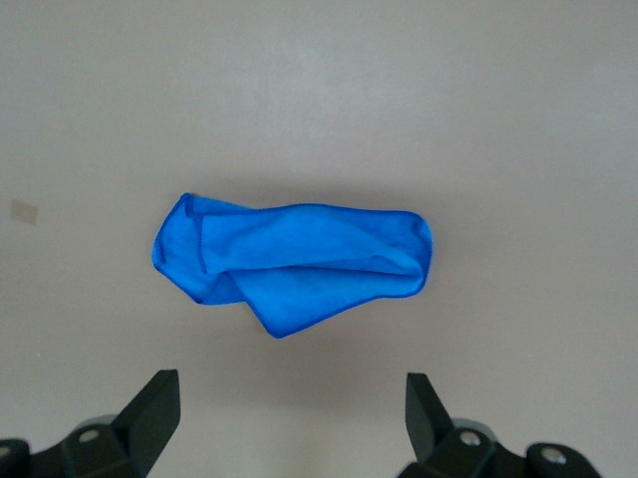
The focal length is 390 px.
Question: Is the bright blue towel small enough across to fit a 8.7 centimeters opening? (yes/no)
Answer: No

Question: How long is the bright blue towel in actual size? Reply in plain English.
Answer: I'd put the bright blue towel at 32.8 centimeters.

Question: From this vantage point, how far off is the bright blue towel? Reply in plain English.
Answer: It's roughly 46.1 centimeters from the lens.

